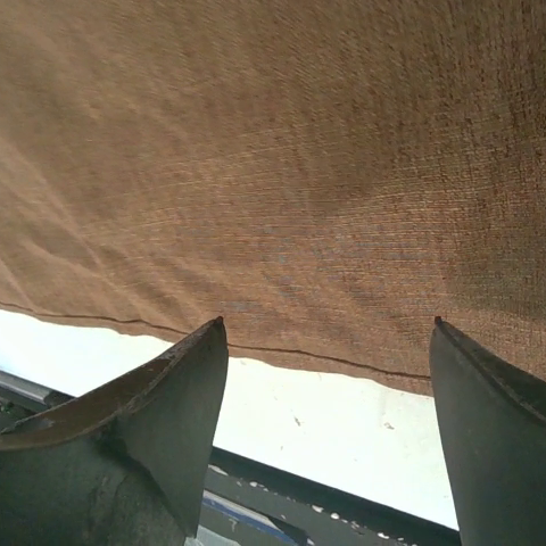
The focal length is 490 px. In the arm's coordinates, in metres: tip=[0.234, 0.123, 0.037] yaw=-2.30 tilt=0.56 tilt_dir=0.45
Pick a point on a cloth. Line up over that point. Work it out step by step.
Cloth: pixel (327, 170)
Going straight down, the gripper lands at: (368, 278)
Gap right in the picture ≈ -0.016 m
Gap up in the picture ≈ 0.037 m
Picture right, in the arm's axes = (cos(yaw), sin(yaw)) = (cos(-2.30), sin(-2.30)) = (-0.666, -0.746)
Picture up, in the arm's axes = (-sin(yaw), cos(yaw)) = (0.746, -0.666)
Move = gap right × picture right + gap up × picture up = -0.016 × (-0.666, -0.746) + 0.037 × (0.746, -0.666) = (0.038, -0.013) m
Target = tip + move = (0.234, 0.123) + (0.038, -0.013) = (0.272, 0.110) m
Length of the move = √(0.038² + (-0.013)²) = 0.040 m
Lined up before the move (within 0.02 m)? 0.040 ≥ 0.02, so no
